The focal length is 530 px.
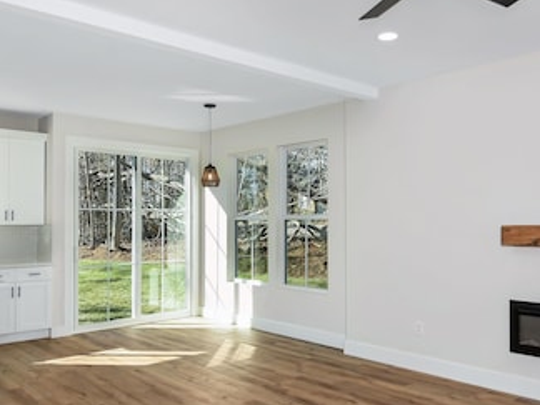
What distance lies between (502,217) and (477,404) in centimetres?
149

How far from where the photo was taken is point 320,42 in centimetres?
390

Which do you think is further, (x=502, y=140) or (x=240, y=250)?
(x=240, y=250)

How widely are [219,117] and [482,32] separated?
3681 millimetres

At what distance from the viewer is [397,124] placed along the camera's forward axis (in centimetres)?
509

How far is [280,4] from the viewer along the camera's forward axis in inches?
126

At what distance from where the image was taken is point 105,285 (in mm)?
6811

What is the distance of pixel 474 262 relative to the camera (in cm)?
445

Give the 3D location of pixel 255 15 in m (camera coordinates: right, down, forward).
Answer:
(-0.08, -1.19, 3.41)

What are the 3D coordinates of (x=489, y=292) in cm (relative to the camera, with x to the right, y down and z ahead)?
(183, 75, 435)

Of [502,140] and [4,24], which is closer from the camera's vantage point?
[4,24]

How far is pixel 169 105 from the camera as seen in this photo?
6.01 m

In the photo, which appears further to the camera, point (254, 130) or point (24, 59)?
point (254, 130)

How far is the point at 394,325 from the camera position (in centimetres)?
506

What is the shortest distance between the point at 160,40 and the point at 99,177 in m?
3.53

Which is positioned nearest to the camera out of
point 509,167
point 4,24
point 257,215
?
point 4,24

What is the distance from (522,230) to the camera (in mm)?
4081

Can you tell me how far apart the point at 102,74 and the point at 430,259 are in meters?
3.37

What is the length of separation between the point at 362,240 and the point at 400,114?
132 centimetres

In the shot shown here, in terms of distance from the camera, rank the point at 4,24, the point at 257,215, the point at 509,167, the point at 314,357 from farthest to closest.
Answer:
the point at 257,215 → the point at 314,357 → the point at 509,167 → the point at 4,24

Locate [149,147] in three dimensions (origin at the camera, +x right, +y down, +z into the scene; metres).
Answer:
(-1.60, -0.73, 7.16)

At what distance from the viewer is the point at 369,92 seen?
16.9 ft

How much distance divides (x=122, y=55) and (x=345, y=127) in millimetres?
2439
